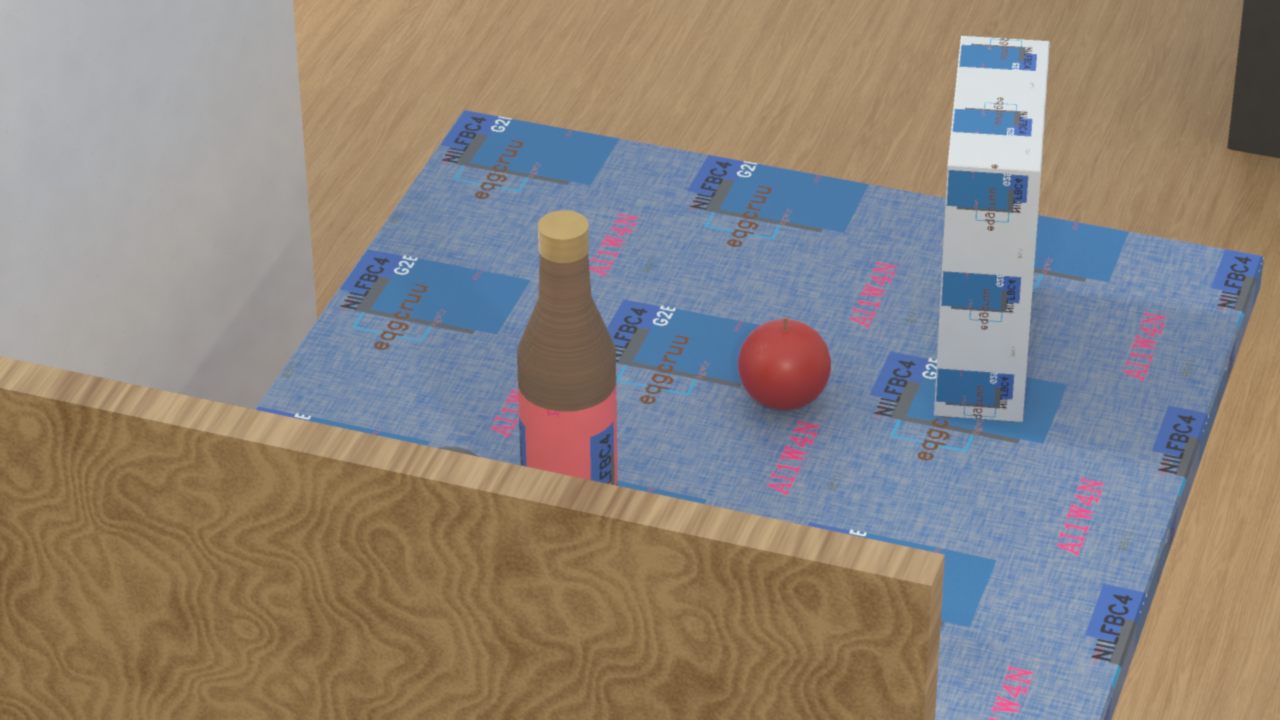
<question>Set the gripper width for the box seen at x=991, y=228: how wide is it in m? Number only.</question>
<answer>0.06</answer>
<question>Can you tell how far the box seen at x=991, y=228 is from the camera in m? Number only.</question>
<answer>2.22</answer>
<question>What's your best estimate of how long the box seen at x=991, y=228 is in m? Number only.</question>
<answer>0.25</answer>
